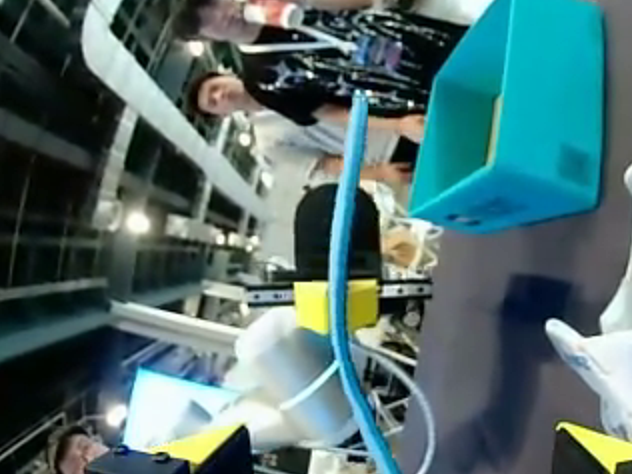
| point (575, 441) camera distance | 8.0 cm |
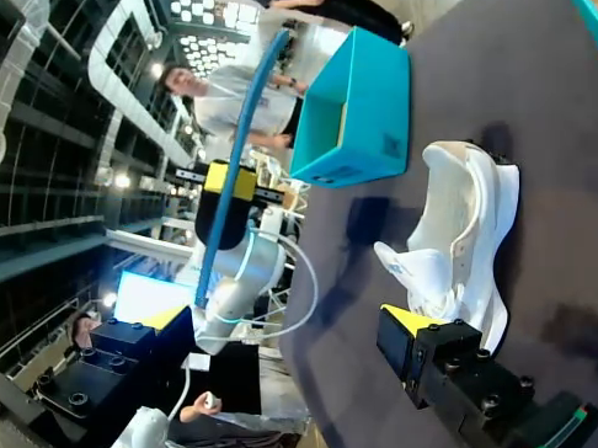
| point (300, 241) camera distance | 101.1 cm |
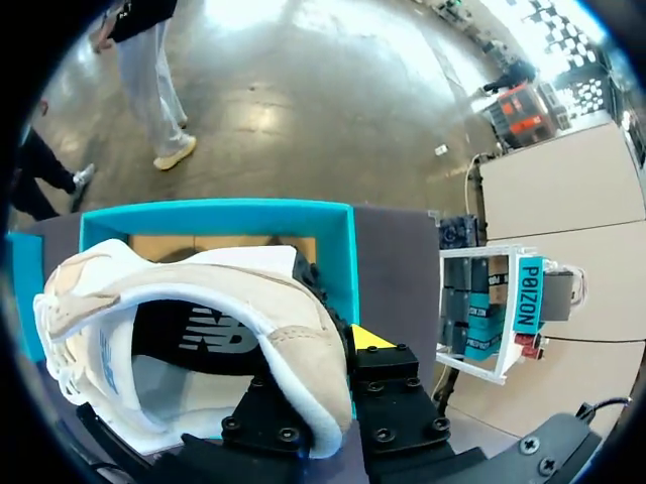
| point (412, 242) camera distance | 46.4 cm |
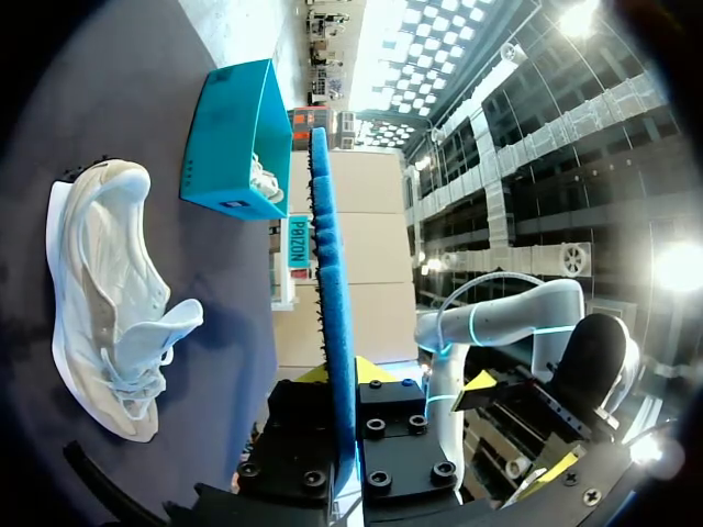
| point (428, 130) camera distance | 722.3 cm |
